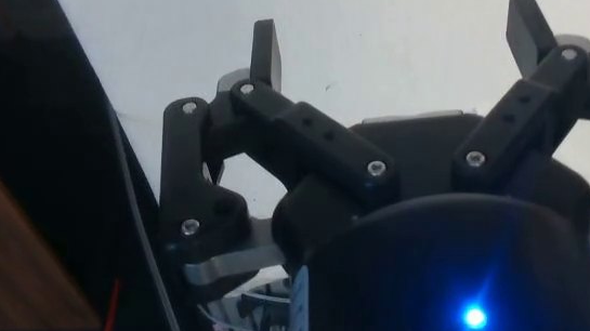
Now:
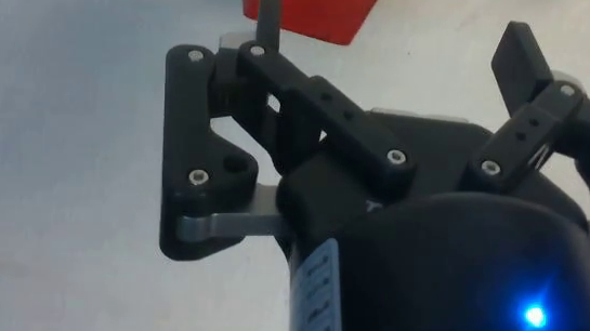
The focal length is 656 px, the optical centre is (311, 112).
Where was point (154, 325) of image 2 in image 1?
[262, 184]
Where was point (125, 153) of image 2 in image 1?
[215, 60]
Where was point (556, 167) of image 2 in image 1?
hidden
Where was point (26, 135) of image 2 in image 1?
[156, 54]
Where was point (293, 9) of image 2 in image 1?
out of view
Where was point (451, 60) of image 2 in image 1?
out of view
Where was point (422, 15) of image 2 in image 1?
out of view
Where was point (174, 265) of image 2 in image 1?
hidden
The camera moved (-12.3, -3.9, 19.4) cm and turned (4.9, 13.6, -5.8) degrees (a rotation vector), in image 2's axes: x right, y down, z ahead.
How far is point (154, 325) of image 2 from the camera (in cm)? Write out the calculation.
Same point in image 1: (262, 184)
Lens distortion: small
Without the rotation = (262, 184) rotated by (-4.9, -13.6, 5.8) degrees = (87, 233)
Shift in y = 233 - 325 = -92 px
Pixels from centre = 233 - 112 = 121 px
Depth = (focal length * move down - pixels from centre * move ahead) / shift = (656 * (-3.9) - 121 * 19.4) / (-92) = (-2558.4 - 2347.4) / (-92) = -4905.8 / (-92) = 53.3 cm
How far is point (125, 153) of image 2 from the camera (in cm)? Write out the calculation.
Same point in image 1: (215, 60)
Lens distortion: small
Without the rotation = (215, 60) rotated by (-4.9, -13.6, 5.8) degrees = (51, 97)
Shift in x = 51 - 125 = -74 px
Pixels from centre = 51 - 311 = -260 px
Depth = (focal length * move right - pixels from centre * move ahead) / shift = (656 * (-12.3) - (-260) * 19.4) / (-74) = (-8068.8 - (-5044)) / (-74) = -3024.8 / (-74) = 40.9 cm
